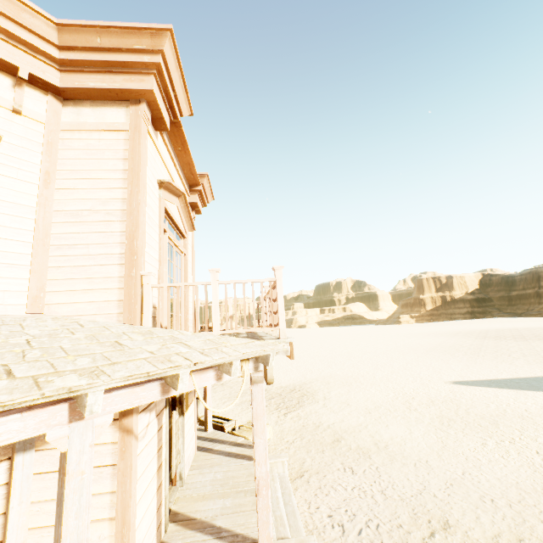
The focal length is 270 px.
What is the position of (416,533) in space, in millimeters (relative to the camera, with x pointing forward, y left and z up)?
(4621, -2462, -4455)

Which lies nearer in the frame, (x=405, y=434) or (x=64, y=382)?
(x=64, y=382)

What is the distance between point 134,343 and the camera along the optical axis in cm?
288

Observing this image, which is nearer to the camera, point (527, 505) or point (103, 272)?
point (103, 272)

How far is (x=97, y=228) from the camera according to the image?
381 cm

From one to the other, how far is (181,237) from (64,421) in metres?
5.44

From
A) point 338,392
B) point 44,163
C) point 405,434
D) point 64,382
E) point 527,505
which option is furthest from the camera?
point 338,392

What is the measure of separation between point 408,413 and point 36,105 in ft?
42.8

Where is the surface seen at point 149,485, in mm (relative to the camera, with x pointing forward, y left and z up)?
(3873, 1737, -3056)

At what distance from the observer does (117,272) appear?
3717 mm

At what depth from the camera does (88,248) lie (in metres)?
3.74

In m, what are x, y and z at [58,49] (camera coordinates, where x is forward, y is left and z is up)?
(3.86, 3.03, 3.15)

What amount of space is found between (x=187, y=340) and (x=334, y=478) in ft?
18.6

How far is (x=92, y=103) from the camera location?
416 cm

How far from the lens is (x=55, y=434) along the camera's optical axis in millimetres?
1943

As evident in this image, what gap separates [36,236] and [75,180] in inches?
37.6

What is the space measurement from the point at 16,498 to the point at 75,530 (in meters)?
1.83

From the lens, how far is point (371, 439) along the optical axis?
8211mm

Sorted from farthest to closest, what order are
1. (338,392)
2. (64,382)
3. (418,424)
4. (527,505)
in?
(338,392) → (418,424) → (527,505) → (64,382)

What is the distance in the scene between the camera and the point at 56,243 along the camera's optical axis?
3715 mm

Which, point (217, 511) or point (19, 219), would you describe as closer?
point (19, 219)

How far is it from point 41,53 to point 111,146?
143 centimetres

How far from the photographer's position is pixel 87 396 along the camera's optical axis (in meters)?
1.93
